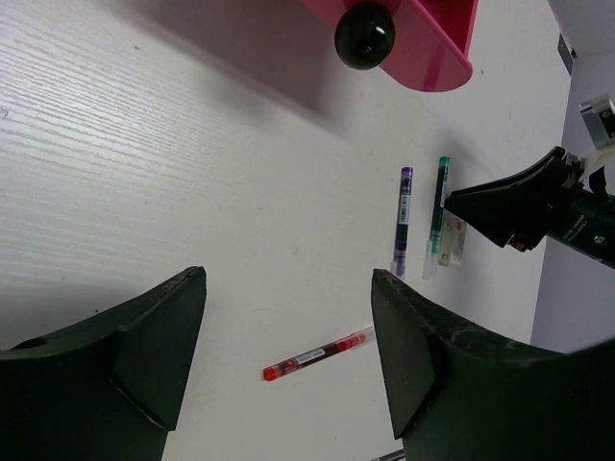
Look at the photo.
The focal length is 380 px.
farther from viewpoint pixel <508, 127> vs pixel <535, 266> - pixel <535, 266>
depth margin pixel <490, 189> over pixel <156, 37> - 0.186 m
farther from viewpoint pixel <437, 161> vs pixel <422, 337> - pixel <437, 161>
